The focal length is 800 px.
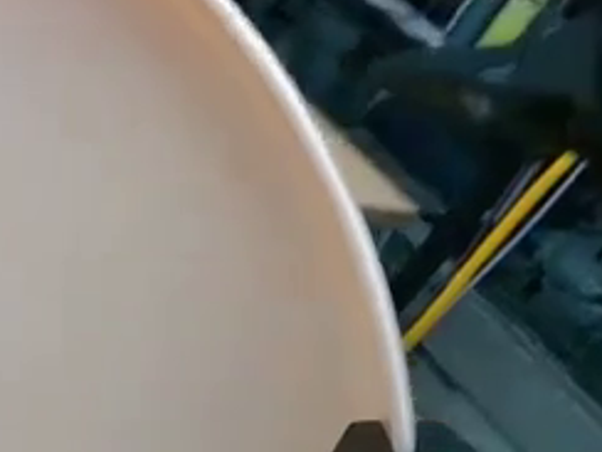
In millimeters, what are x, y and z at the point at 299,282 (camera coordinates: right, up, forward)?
(0, -8, 117)

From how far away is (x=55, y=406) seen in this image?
0.446ft

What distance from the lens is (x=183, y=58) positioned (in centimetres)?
12.0

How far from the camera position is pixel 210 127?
0.121m

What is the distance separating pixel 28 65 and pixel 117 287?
38mm

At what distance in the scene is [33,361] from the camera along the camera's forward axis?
137mm

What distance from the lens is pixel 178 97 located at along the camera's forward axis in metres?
0.122

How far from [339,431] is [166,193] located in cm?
4.5

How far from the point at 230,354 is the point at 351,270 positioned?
0.028 meters

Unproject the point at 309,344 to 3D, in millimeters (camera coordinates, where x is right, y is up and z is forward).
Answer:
(1, -18, 118)

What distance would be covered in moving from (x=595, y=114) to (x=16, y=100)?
0.480ft

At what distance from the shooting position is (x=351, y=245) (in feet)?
0.353

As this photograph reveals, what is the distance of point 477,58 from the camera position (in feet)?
0.787

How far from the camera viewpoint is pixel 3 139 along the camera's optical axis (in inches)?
5.23

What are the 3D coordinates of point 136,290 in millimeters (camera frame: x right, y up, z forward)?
(-27, -11, 131)

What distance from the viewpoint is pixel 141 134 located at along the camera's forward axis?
126mm

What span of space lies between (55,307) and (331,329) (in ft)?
0.165

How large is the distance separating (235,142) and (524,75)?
0.134m
